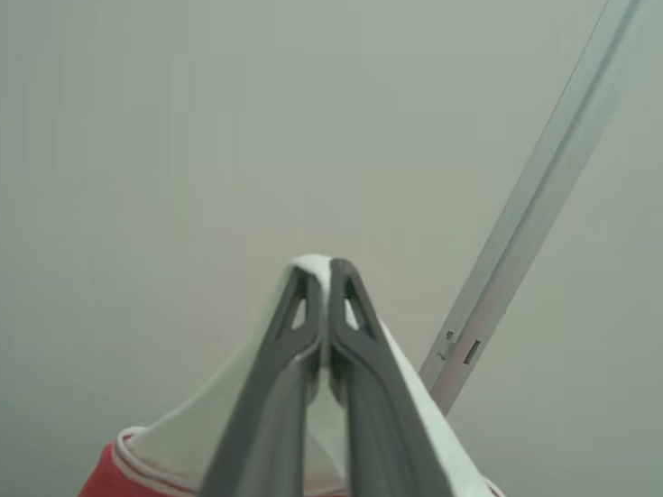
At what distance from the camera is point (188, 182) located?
1.427 ft

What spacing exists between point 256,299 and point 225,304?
0.114 feet

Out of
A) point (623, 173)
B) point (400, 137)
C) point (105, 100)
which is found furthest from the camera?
point (623, 173)

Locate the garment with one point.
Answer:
(187, 440)

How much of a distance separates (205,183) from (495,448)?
1.730 feet

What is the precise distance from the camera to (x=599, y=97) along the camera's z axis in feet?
1.699

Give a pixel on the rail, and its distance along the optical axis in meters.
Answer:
(538, 190), 0.536 meters

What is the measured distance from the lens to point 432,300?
53.5 centimetres

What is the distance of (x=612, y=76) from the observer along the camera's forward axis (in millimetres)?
513

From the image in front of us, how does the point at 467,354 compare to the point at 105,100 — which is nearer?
the point at 105,100

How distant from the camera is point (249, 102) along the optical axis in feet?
1.411

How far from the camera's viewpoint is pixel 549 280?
572 millimetres

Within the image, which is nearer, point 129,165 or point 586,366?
point 129,165

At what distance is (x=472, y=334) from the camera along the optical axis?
565 mm

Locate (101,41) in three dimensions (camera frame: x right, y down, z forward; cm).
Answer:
(-21.0, -19.1, 38.6)

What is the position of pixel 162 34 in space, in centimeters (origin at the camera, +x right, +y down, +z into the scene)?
(-15.7, -20.0, 39.7)

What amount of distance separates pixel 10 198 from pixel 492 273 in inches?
20.99

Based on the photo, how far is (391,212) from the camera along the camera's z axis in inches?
19.45

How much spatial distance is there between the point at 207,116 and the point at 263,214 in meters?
0.112
